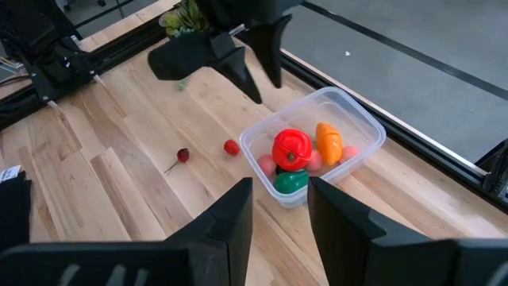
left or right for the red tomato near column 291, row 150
right
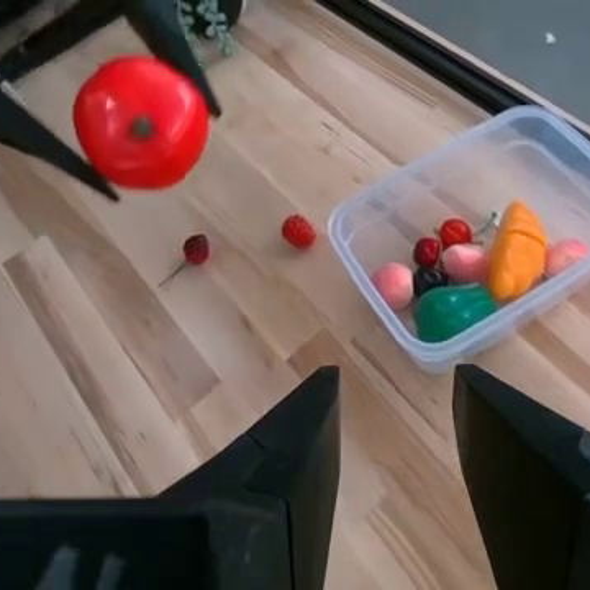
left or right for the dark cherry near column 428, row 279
right
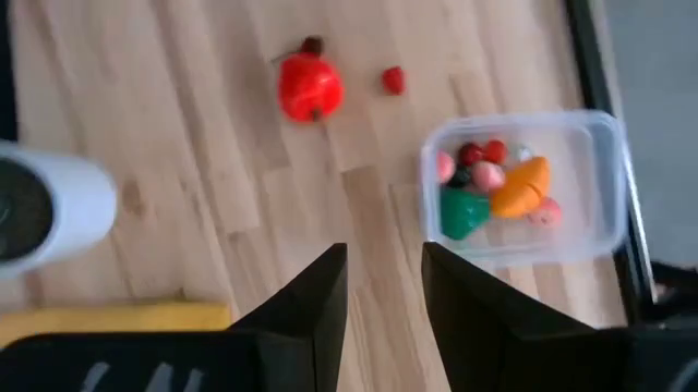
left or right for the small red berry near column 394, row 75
right
